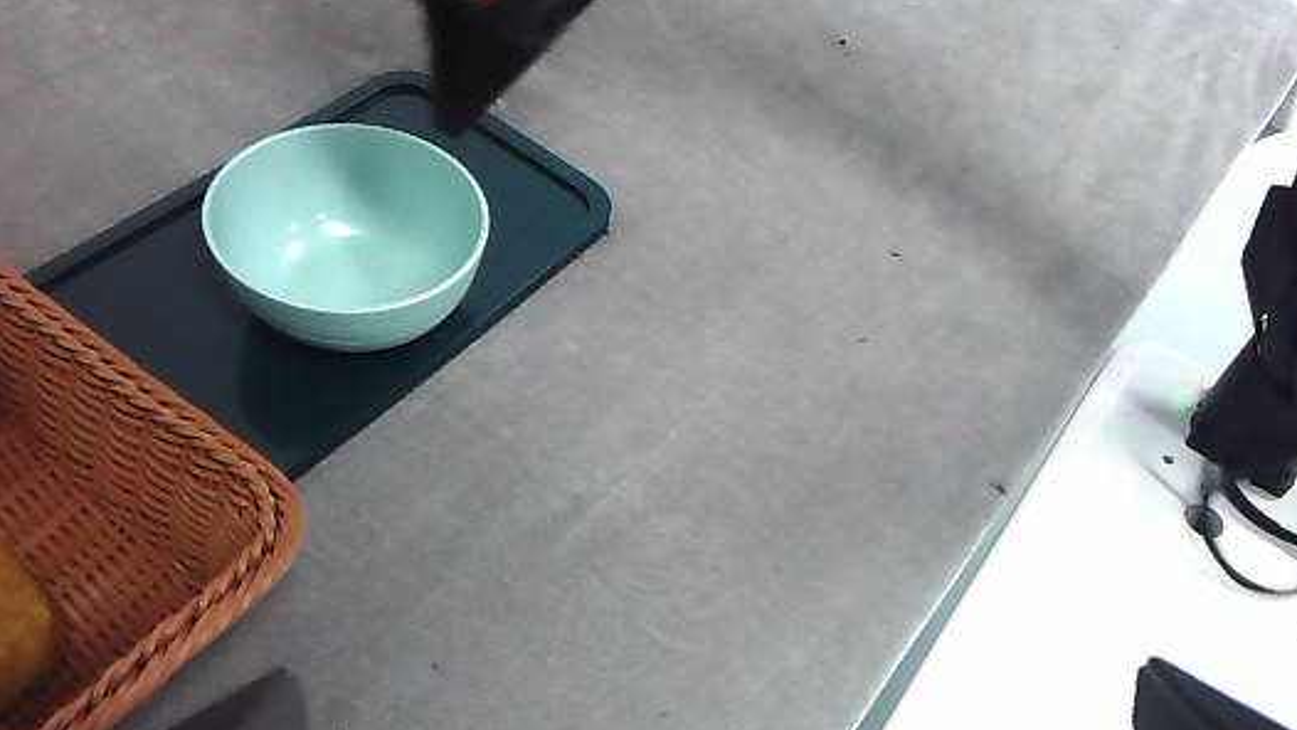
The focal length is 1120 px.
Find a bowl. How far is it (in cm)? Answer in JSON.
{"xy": [346, 228], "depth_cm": 56.3}
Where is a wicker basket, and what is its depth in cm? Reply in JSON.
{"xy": [154, 524], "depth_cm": 44.2}
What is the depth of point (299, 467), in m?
0.487
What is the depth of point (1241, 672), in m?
0.517
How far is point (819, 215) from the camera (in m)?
0.658
